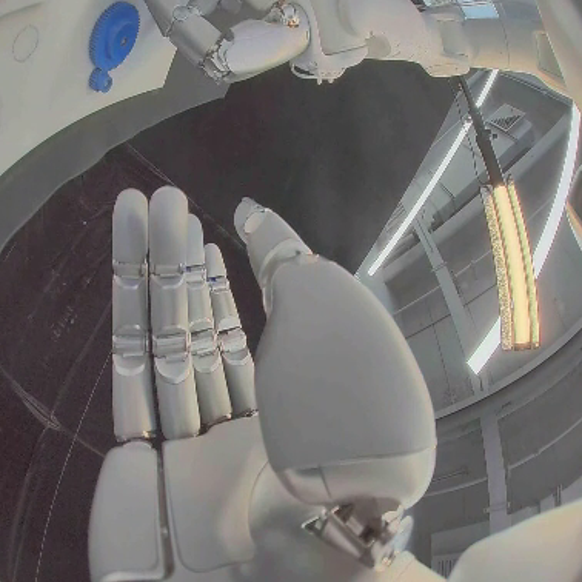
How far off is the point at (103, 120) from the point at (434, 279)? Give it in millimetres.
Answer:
About 3159 millimetres.
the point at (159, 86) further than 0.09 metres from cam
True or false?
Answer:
True.
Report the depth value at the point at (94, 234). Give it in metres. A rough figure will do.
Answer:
About 0.49 metres.
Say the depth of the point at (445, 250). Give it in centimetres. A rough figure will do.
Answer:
About 228 centimetres.
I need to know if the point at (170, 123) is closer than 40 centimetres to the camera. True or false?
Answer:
False.
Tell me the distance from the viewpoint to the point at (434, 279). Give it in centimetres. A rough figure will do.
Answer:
About 245 centimetres.
